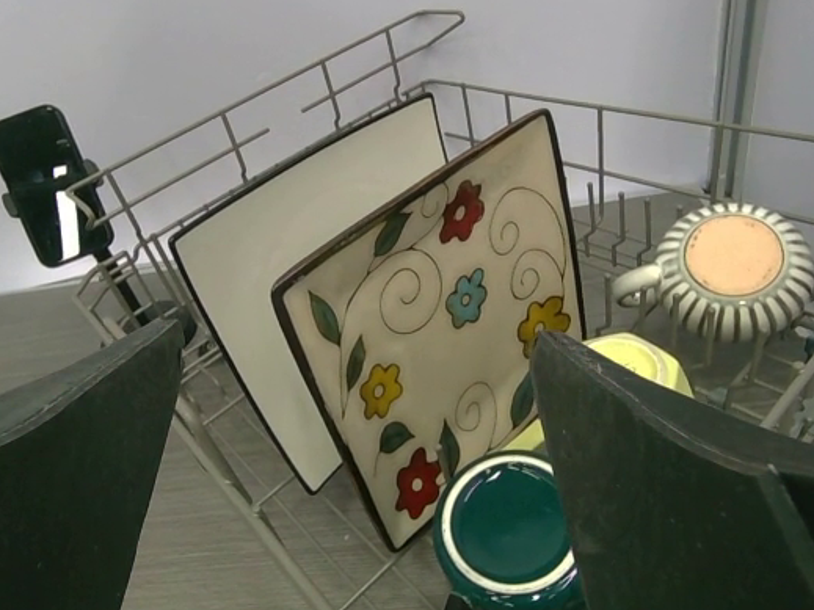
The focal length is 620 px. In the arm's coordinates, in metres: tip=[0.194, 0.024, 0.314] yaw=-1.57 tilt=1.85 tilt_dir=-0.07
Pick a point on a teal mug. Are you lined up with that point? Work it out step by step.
Teal mug: at (499, 535)
Going straight down, the gripper lands: below the image
Gap right in the image ≈ 0.024 m
Gap up in the image ≈ 0.058 m
Image right, in the arm's axes = (cos(yaw), sin(yaw)) = (cos(-1.57), sin(-1.57)) = (0.001, -1.000)
Image up, in the arm's axes = (-sin(yaw), cos(yaw)) = (1.000, 0.001)
Move = gap right × image right + gap up × image up = 0.024 × (0.001, -1.000) + 0.058 × (1.000, 0.001) = (0.058, -0.024) m
Target = tip + move = (0.194, 0.024) + (0.058, -0.024) = (0.252, 0.000) m
Distance to move = √(0.058² + (-0.024)²) = 0.063 m
Lined up (within 0.02 m)? 0.063 ≥ 0.02, so no
